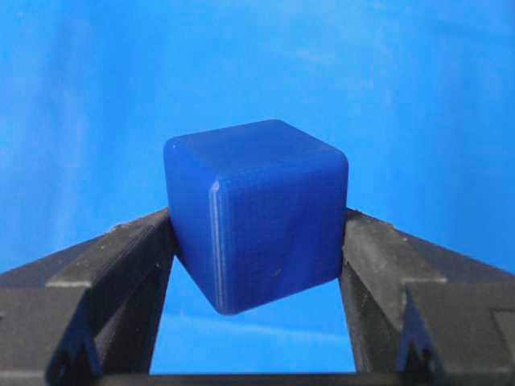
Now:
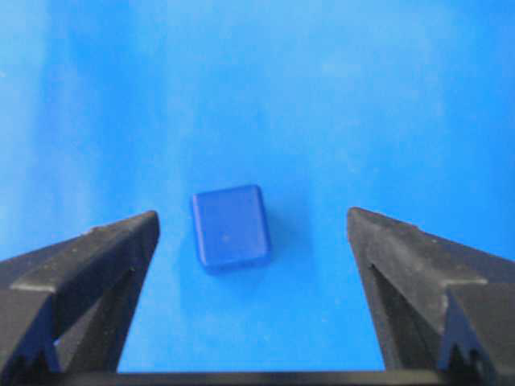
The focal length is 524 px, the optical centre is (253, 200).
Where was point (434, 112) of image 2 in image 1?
[386, 102]
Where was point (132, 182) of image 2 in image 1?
[126, 121]
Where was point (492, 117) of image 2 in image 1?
[431, 113]
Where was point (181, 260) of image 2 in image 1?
[162, 191]
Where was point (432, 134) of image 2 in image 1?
[382, 119]
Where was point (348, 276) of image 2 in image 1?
hidden
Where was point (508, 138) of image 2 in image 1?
[442, 132]
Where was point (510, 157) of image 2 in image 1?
[441, 146]
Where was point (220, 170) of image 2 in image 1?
[204, 122]
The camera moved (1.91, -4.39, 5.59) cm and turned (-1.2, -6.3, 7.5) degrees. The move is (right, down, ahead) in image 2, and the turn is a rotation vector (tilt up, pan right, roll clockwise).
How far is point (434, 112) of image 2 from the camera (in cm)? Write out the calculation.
Same point in image 1: (386, 102)
Lens distortion: small
With the camera's turn undone = (386, 102) rotated by (1.2, 6.3, -7.5) degrees = (435, 66)
Parallax in y = 66 - 112 = -46 px
Pixels from centre = 66 - 200 = -134 px
Depth = (focal length * move down - pixels from centre * move ahead) / parallax = (524 * (-4.39) - (-134) * 5.59) / (-46) = (-2300.36 - (-749.06)) / (-46) = -1551.3 / (-46) = 33.7 cm
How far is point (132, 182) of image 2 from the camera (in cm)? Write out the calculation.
Same point in image 1: (126, 121)
Lens distortion: small
With the camera's turn undone = (126, 121) rotated by (1.2, 6.3, -7.5) degrees = (176, 125)
Parallax in y = 125 - 182 = -57 px
Pixels from centre = 125 - 200 = -75 px
Depth = (focal length * move down - pixels from centre * move ahead) / parallax = (524 * (-4.39) - (-75) * 5.59) / (-57) = (-2300.36 - (-419.25)) / (-57) = -1881.11 / (-57) = 33.0 cm
